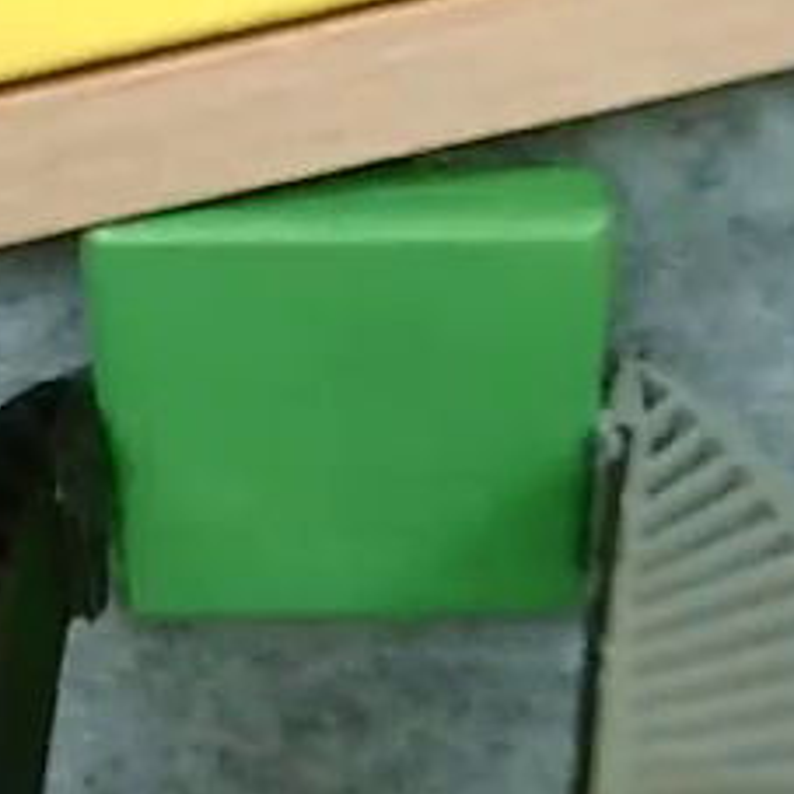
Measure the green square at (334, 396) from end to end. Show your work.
True span ≈ 3.5 cm
Edges: (103, 403), (599, 389)
Span in pixels = √((599 - 103)² + (403 - 389)²) = 496 px
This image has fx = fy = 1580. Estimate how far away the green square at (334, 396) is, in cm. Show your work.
Distance = focal length × true span / span in pixels = 1580 × 3.5 / 496 = 11.1 cm
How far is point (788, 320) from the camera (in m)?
0.12
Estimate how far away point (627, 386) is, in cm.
11.3
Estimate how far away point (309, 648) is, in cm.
13.2
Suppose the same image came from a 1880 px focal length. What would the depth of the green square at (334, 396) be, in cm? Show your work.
Distance = focal length × true span / span in pixels = 1880 × 3.5 / 496 = 13.3 cm
